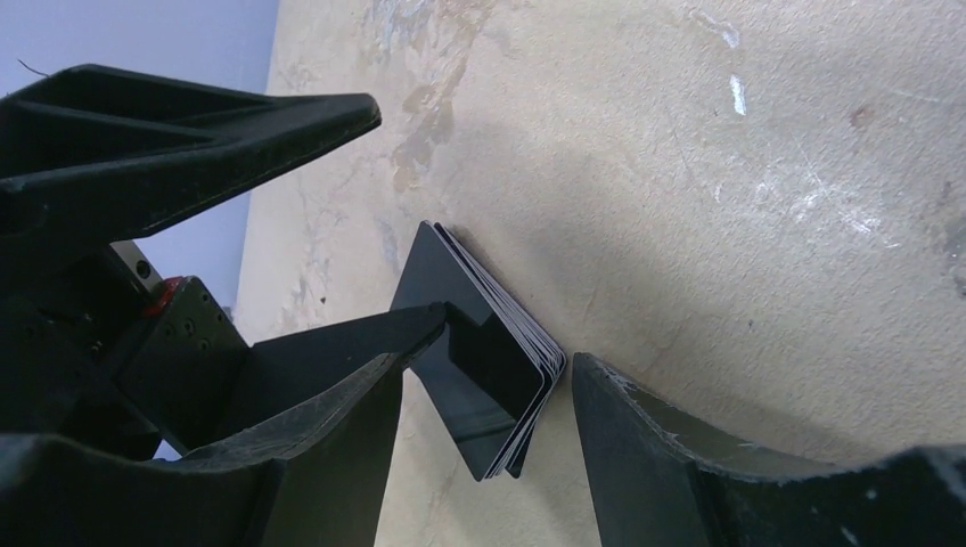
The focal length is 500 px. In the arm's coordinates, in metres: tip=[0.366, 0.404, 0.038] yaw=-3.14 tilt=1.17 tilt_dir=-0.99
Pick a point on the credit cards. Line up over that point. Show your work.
Credit cards: pixel (484, 342)
Spot straight below the gripper: (519, 364)
Offset right in the image ~ -0.017 m
Offset up in the image ~ 0.006 m
Image right, in the arm's axes = (cos(yaw), sin(yaw)) = (cos(-3.14), sin(-3.14)) = (-1.000, -0.002)
Image up, in the arm's axes = (-sin(yaw), cos(yaw)) = (0.002, -1.000)
Move = offset right * image right + offset up * image up = -0.017 * (-1.000, -0.002) + 0.006 * (0.002, -1.000) = (0.017, -0.006) m
Target = tip + move = (0.366, 0.404) + (0.017, -0.006) = (0.383, 0.398) m
Length of the move = sqrt(0.017**2 + (-0.006)**2) = 0.018 m
Already lined up (within 0.02 m)? 0.018 < 0.02, so yes
